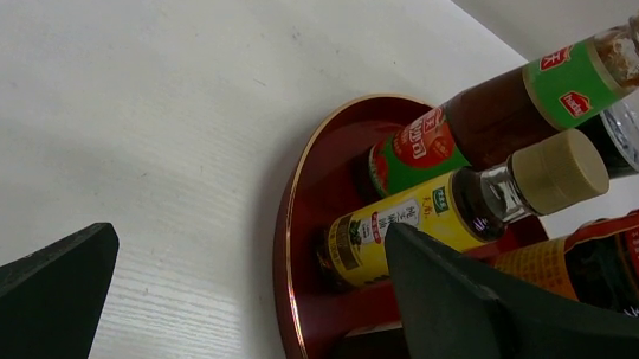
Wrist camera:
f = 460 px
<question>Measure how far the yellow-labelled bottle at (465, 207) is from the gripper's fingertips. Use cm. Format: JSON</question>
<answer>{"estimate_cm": 11.0}</answer>
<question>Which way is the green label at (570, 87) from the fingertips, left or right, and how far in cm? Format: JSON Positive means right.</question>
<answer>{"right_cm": 15.5}</answer>
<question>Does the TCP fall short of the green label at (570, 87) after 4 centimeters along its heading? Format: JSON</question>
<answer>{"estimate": true}</answer>
